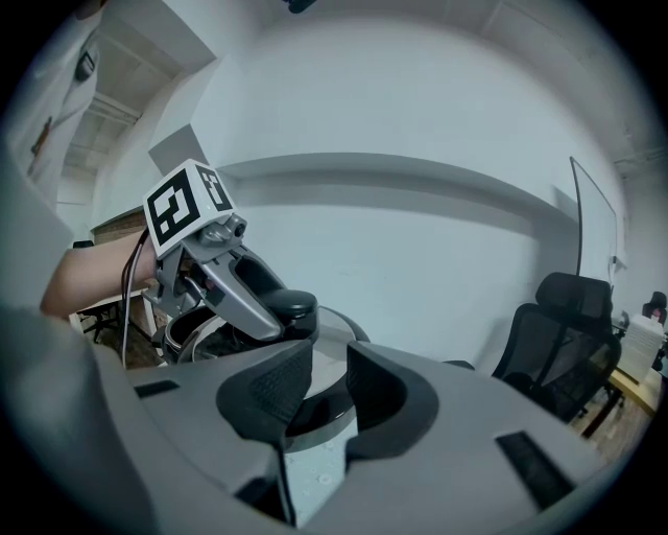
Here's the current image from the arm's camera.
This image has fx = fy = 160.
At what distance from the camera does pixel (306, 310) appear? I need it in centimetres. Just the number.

15.5

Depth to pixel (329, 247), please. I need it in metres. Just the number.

0.664

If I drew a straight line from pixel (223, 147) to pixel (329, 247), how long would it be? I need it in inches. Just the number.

25.7

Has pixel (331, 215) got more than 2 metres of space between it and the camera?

Nope.

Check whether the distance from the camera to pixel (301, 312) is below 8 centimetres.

Nope.

